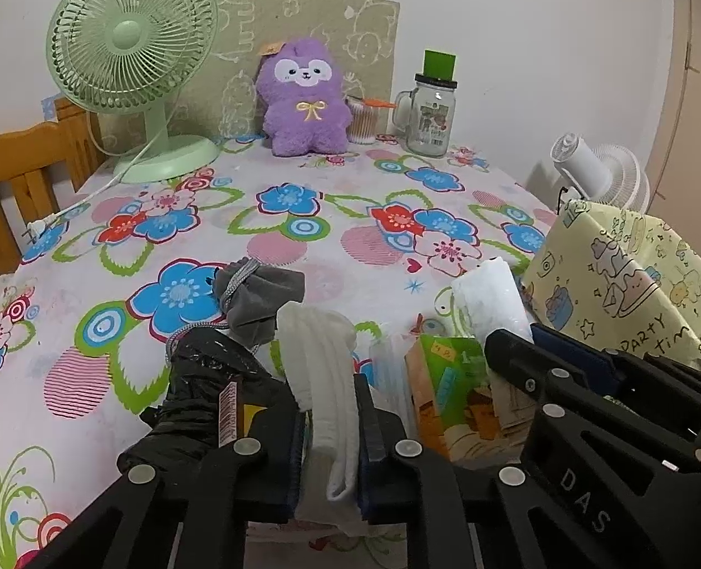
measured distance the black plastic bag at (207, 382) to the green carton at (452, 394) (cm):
11.7
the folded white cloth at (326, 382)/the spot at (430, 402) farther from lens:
spot at (430, 402)
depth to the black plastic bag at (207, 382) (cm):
15.1
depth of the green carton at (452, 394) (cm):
15.2
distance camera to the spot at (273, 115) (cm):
46.2
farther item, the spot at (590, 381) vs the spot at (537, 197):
spot at (537, 197)
